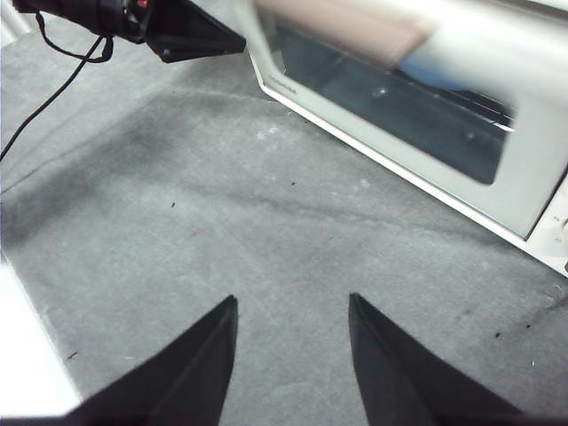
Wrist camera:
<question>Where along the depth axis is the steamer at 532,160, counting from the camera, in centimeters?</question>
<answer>~23.2 cm</answer>
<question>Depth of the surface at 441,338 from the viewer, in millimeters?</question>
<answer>~289 mm</answer>
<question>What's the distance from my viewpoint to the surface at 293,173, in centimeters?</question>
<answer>~39.9 cm</answer>
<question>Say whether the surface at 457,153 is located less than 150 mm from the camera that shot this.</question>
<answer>no</answer>
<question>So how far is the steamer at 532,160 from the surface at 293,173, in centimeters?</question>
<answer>~21.6 cm</answer>
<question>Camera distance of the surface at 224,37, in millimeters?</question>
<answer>~385 mm</answer>
